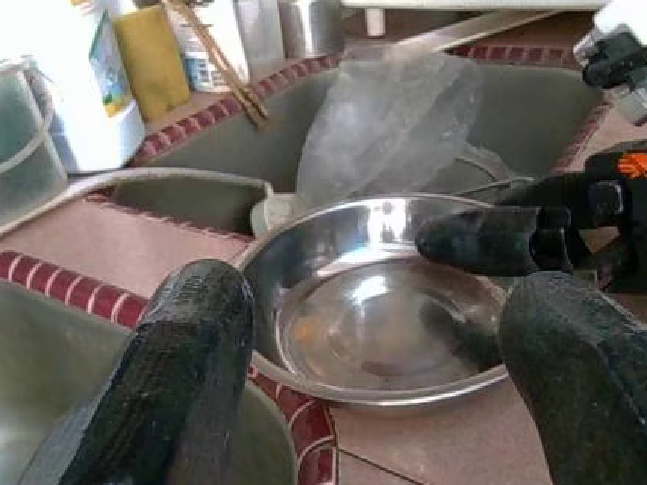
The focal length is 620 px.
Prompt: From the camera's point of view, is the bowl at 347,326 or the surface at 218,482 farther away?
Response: The bowl at 347,326.

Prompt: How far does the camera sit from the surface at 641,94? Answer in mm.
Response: 223 millimetres.

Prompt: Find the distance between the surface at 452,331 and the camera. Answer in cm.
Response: 26.7 centimetres.

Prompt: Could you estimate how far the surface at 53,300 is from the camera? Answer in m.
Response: 0.352 metres.

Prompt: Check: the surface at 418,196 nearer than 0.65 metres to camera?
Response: Yes.

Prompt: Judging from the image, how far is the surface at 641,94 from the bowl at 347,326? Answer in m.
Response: 0.153 metres.

